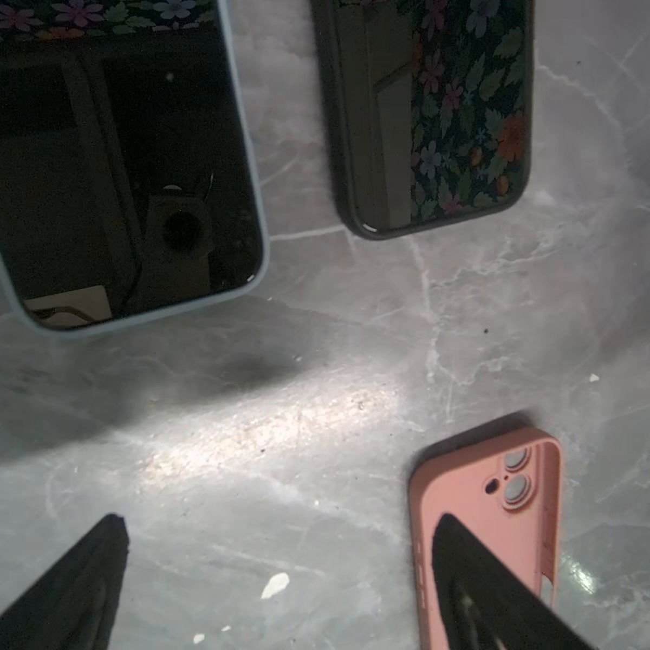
- Moving the black-rimmed phone at (431, 112) away from the photo's centre by pulling: which side is the puller on, left or right?
= right
- In the picture, if the black-rimmed phone at (431, 112) slid a little to the left, would the sideways gap between the black-rimmed phone at (431, 112) and the light-blue-rimmed phone at (98, 168) widen?
= no
- Cutting the print down the middle and keeping only the left piece, would you still have most of the pink case at (486, 483)?
= no
- Which way should the camera turn, right or left, for the pink case at (486, 483) to still be visible after whatever is at the centre of the current view has left the frame?
= right
